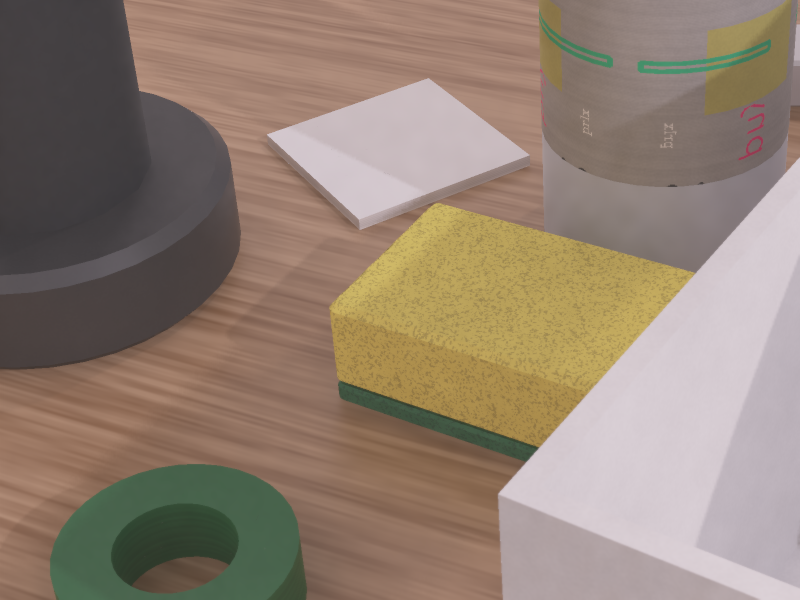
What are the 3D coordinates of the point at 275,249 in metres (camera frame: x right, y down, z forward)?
(-0.041, -0.017, 0.579)

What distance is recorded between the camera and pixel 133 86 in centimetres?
54.0

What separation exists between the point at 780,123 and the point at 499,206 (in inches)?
4.11

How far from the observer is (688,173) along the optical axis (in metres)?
0.517

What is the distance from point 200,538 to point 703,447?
5.99 inches

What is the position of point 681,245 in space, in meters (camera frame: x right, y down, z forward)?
(0.085, -0.016, 0.532)

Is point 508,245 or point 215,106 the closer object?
point 508,245

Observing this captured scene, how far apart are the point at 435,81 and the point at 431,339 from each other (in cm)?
20.5

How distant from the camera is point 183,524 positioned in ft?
1.504

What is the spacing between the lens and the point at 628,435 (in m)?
0.329

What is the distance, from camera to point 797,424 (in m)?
0.418

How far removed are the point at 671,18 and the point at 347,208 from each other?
144 mm

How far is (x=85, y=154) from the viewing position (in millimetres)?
524

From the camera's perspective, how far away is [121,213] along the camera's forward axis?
1.764ft

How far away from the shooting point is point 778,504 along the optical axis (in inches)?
16.71

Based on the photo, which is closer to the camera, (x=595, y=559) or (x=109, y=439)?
(x=595, y=559)

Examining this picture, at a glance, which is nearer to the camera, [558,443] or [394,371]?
[558,443]
